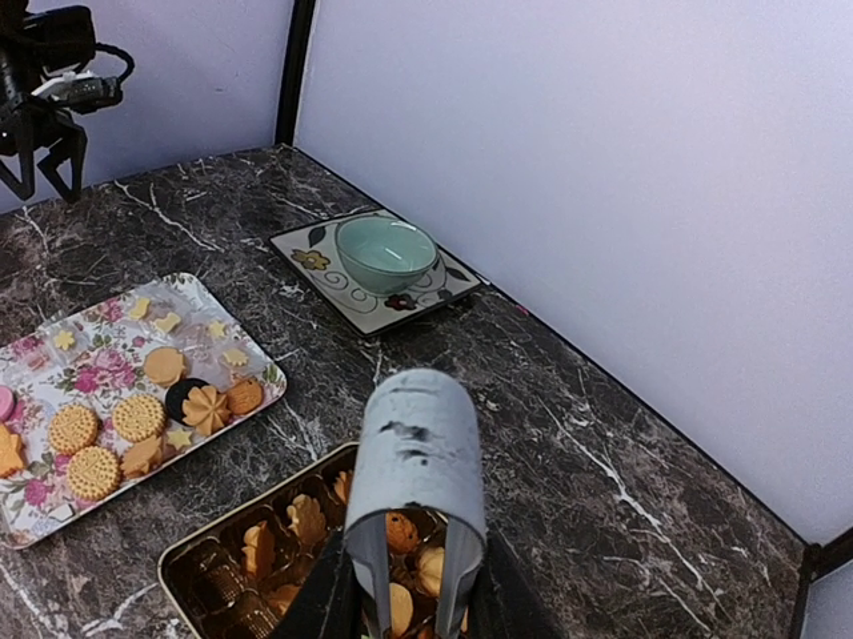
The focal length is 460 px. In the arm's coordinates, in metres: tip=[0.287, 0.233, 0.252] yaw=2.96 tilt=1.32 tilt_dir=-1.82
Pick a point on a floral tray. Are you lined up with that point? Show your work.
Floral tray: pixel (48, 378)
Spot straight below the gripper: (415, 552)
Gap right in the picture ≈ -0.293 m
Gap up in the picture ≈ 0.182 m
Picture right, in the arm's axes = (cos(yaw), sin(yaw)) = (cos(2.96), sin(2.96)) = (-0.984, 0.181)
Picture up, in the arm's axes = (-sin(yaw), cos(yaw)) = (-0.181, -0.984)
Move = gap right × picture right + gap up × picture up = -0.293 × (-0.984, 0.181) + 0.182 × (-0.181, -0.984) = (0.255, -0.232) m
Goal = tip + move = (0.287, 0.233) + (0.255, -0.232) = (0.542, 0.001) m
Distance to move = √(0.255² + (-0.232)²) = 0.345 m
Lined up (within 0.02 m)? 0.345 ≥ 0.02, so no
